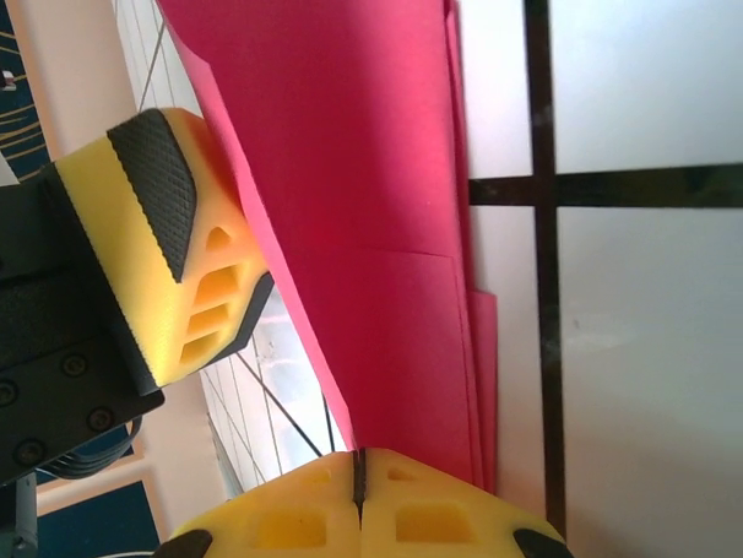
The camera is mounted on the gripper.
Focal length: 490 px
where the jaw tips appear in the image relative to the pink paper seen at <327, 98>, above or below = below
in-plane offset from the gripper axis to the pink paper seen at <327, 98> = 1 cm left, 7 cm up
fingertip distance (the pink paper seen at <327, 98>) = 7 cm
